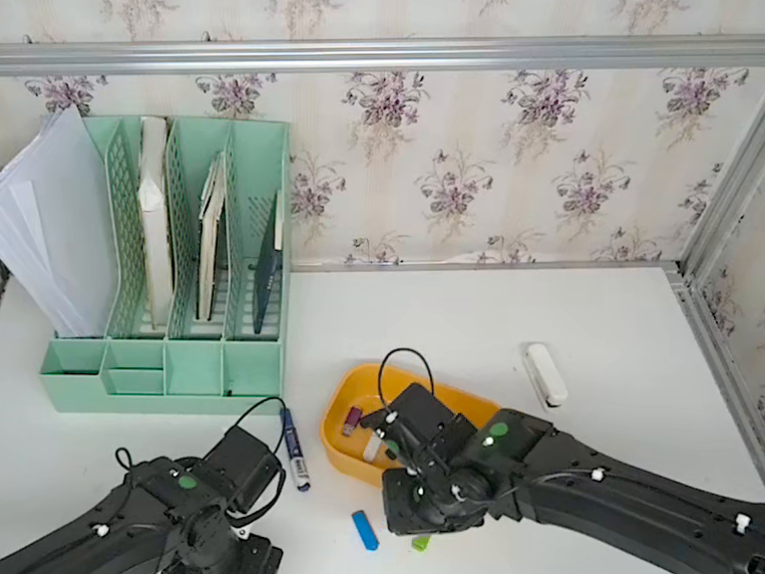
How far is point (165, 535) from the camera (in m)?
0.57
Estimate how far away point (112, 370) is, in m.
1.03
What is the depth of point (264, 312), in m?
1.10
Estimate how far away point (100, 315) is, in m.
1.08
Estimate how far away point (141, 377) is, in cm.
102.6
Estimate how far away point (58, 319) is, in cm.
102.5
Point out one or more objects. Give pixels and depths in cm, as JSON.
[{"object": "white green-ring usb drive", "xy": [318, 564], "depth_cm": 90.7}, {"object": "dark pen in organizer", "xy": [258, 316], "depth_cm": 112.2}, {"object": "white book in organizer", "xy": [159, 301], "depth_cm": 107.5}]
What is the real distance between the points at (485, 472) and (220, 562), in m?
0.28
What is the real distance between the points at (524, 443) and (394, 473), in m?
0.20
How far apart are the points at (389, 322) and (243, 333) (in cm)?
28.6
